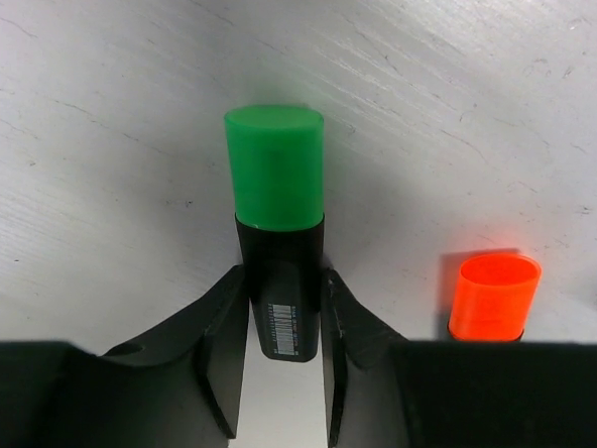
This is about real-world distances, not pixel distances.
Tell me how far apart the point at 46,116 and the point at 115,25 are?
0.120ft

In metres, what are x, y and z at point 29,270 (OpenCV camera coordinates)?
(-0.106, 0.019, 0.155)

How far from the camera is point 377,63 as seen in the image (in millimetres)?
103

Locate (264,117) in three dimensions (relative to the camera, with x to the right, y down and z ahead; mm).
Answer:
(-9, -28, 104)

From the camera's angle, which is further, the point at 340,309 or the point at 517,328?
the point at 517,328

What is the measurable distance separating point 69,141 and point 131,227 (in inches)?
1.35

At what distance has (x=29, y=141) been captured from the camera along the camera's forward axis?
0.396ft

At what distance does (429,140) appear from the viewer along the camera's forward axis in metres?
0.116

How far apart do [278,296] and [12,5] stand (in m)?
0.109

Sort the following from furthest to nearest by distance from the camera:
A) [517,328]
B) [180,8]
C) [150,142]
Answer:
1. [517,328]
2. [150,142]
3. [180,8]

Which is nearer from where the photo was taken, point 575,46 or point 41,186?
point 575,46

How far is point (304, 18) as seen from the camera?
0.098 metres

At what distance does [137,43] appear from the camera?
10.3 centimetres

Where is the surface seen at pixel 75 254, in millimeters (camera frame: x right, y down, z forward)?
(-84, 12, 148)

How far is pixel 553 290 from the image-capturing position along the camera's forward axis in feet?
0.490

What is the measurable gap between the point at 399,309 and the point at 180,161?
0.331ft

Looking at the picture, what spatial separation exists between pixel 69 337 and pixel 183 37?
14.8cm

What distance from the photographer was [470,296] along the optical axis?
13.4cm

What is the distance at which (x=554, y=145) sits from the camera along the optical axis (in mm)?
115

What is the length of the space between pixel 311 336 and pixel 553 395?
0.415 feet

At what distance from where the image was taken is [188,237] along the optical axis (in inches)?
5.55

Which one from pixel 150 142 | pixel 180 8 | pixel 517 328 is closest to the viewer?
pixel 180 8

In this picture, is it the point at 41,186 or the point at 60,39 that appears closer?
the point at 60,39
